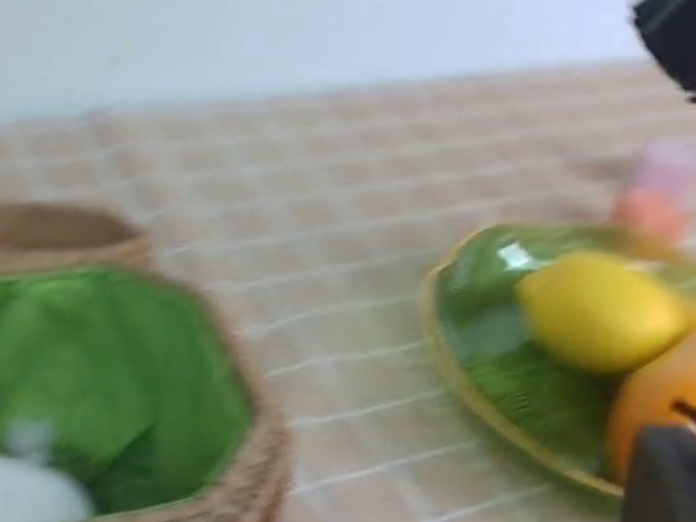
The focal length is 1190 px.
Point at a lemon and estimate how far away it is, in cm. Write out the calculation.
Location: (604, 313)
Edges: (541, 345), (655, 278)
Size in pixels = √((655 − 541)² + (345 − 278)²) = 132 px
Actual size ≈ 7.2 cm
Depth = focal length × actual size ÷ size in pixels = 1190 × 7.2 ÷ 132 = 64.9 cm
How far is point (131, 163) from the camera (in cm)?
83.9
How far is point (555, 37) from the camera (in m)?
1.029
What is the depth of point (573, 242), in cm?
76.1
